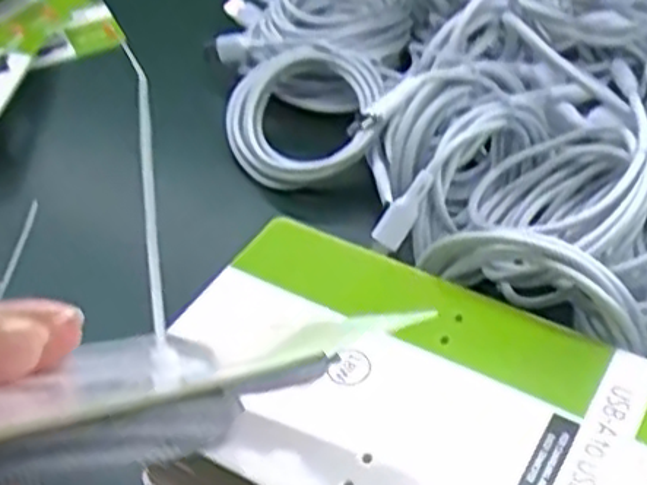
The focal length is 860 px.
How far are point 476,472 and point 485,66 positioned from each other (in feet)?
0.55

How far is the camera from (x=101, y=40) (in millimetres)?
498

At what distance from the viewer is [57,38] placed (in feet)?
1.60

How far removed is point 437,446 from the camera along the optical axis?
0.26 m

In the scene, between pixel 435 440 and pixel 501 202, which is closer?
pixel 435 440

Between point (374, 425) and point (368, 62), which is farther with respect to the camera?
point (368, 62)

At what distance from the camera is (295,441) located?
279mm

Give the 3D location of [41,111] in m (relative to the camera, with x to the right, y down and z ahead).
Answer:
(-0.145, -0.068, 0.449)

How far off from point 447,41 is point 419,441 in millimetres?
160

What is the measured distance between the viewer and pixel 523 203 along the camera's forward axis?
1.169ft

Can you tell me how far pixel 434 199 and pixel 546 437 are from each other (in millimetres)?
102

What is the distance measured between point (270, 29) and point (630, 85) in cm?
19.5

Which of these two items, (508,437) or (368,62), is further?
(368,62)

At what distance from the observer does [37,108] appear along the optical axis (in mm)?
444

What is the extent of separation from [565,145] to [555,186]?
0.02 meters

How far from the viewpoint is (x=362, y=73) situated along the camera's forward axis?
42.3cm

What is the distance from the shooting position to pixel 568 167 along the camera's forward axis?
0.35 meters

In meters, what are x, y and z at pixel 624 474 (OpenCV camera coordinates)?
(0.087, 0.067, 0.247)

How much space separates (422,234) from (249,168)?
119 millimetres

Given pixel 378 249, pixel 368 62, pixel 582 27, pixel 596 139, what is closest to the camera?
pixel 378 249

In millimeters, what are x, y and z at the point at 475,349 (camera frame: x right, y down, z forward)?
(51, 36, 289)

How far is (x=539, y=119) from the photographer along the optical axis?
35.9 cm

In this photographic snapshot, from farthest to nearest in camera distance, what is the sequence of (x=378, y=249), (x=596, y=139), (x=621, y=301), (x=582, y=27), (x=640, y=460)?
(x=582, y=27), (x=596, y=139), (x=378, y=249), (x=621, y=301), (x=640, y=460)
